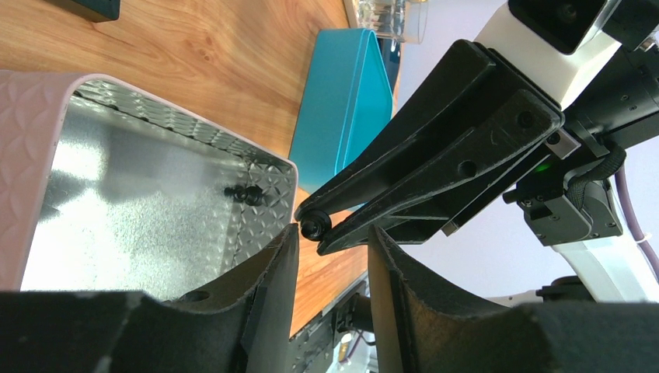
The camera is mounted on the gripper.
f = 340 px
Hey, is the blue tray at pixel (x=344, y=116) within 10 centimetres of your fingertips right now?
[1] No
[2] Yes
1

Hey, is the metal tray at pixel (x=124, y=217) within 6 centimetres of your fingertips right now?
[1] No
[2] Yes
1

